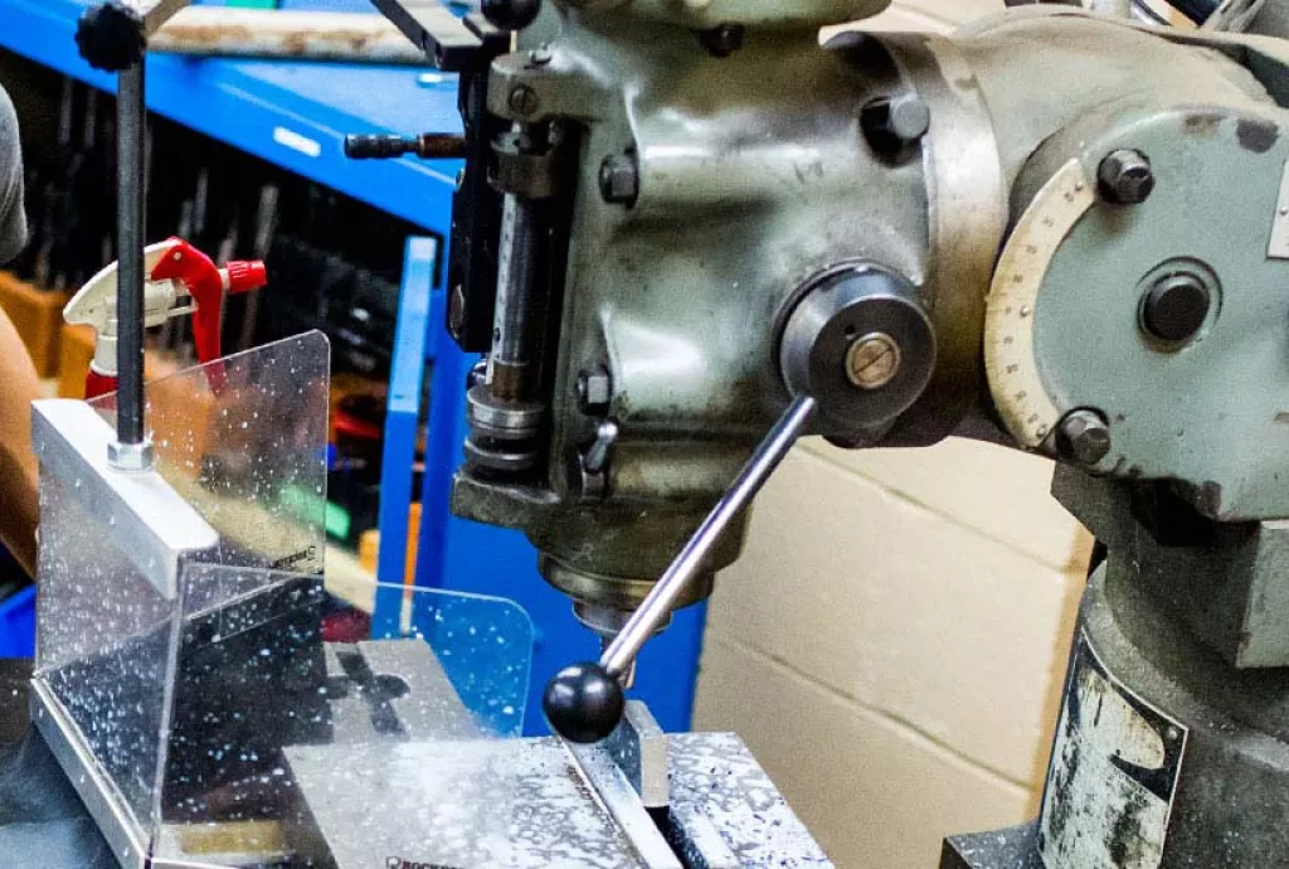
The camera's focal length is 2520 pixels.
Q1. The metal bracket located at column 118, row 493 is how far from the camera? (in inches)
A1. 49.9

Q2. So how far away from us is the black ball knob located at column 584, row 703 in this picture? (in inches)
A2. 43.8

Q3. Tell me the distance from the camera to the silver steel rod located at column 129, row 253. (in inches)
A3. 48.1

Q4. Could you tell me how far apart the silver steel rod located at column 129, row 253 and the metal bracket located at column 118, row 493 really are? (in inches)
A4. 5.0

